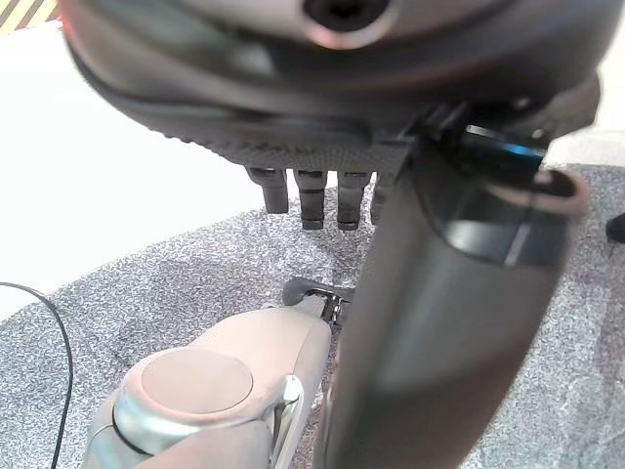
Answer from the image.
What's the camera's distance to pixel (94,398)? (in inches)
19.1
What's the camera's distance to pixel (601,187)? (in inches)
19.6
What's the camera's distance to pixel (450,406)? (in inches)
3.4
